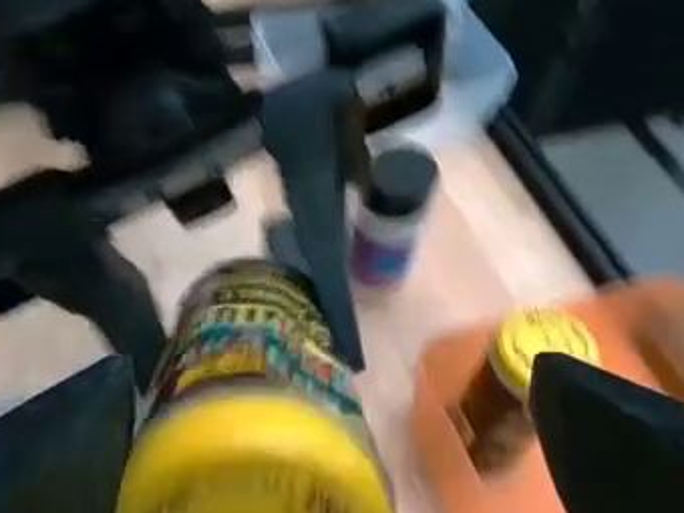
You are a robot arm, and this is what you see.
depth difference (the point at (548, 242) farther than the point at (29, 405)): 43 cm
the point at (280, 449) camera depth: 9 cm
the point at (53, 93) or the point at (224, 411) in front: the point at (224, 411)
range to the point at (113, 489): 9 cm
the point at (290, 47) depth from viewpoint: 54 cm
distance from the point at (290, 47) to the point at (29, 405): 50 cm
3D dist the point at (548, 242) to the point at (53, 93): 41 cm
